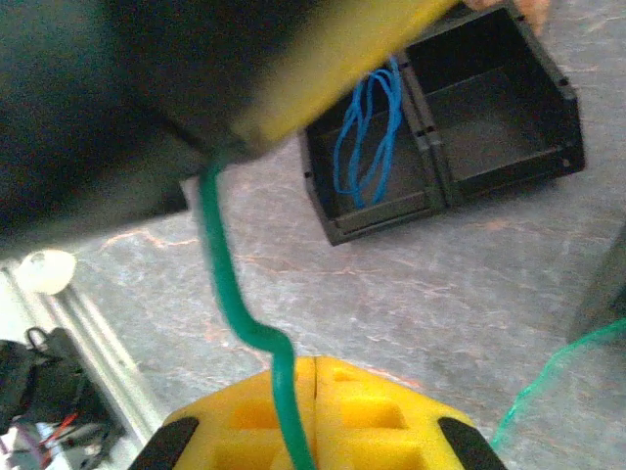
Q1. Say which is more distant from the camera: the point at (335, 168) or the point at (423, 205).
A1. The point at (335, 168)

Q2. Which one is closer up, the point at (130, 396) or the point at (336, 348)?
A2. The point at (336, 348)

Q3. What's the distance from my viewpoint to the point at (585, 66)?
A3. 0.401 meters

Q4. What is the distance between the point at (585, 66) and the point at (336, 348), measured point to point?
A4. 0.393 meters

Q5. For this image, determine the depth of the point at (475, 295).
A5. 0.349 meters

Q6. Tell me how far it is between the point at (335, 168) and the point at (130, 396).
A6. 0.359 meters

